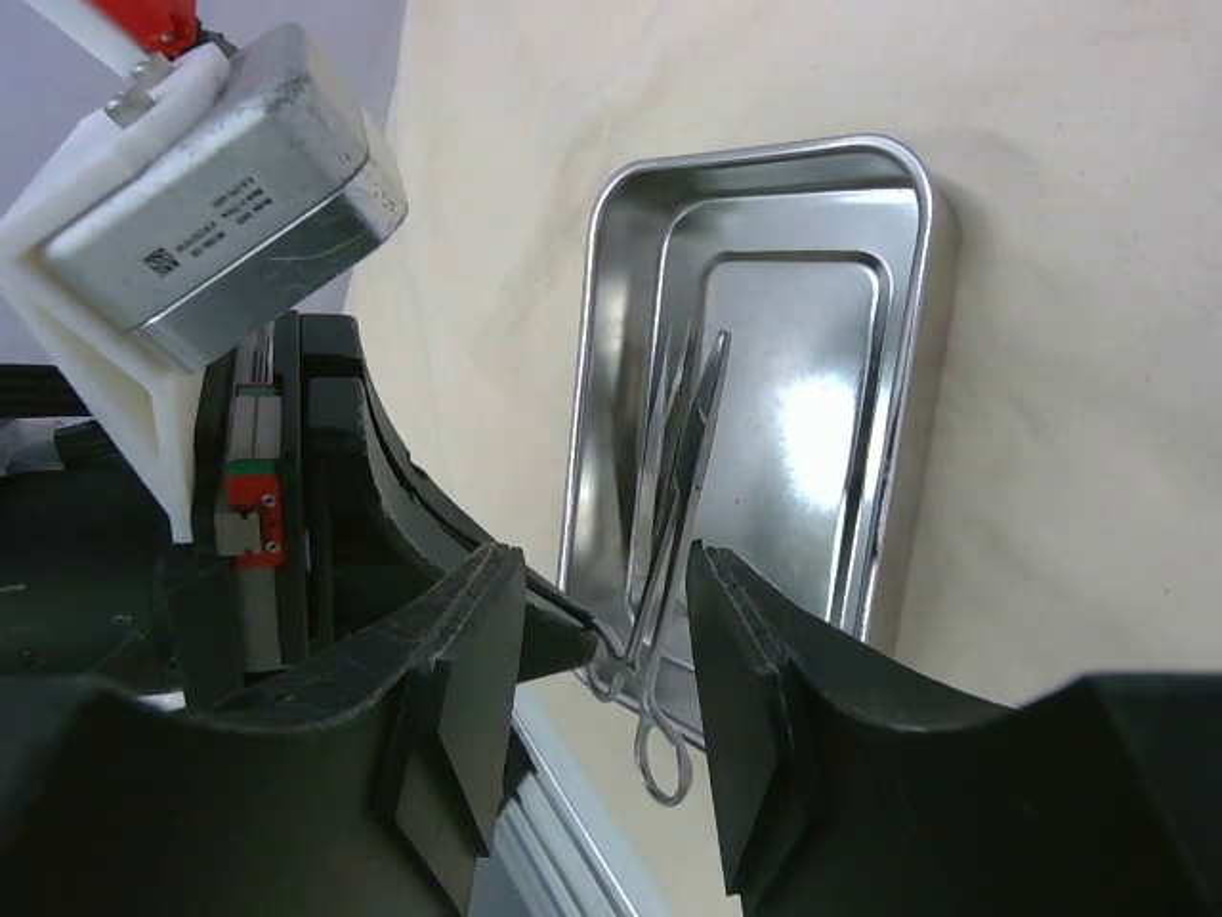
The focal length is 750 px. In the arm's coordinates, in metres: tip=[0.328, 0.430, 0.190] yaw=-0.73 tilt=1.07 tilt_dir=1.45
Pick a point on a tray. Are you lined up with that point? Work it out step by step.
Tray: pixel (812, 249)
Where the gripper would land if lowered vertically: (908, 496)
Gap right in the picture ≈ -0.058 m
Gap up in the picture ≈ 0.093 m
Picture right, in the arm's axes = (cos(yaw), sin(yaw)) = (cos(-0.73), sin(-0.73)) = (0.745, -0.667)
Picture up, in the arm's axes = (-sin(yaw), cos(yaw)) = (0.667, 0.745)
Move = gap right × picture right + gap up × picture up = -0.058 × (0.745, -0.667) + 0.093 × (0.667, 0.745) = (0.019, 0.108) m
Target = tip + move = (0.328, 0.430) + (0.019, 0.108) = (0.347, 0.538) m
Length of the move = √(0.019² + 0.108²) = 0.110 m
Lined up (within 0.02 m)? 0.110 ≥ 0.02, so no
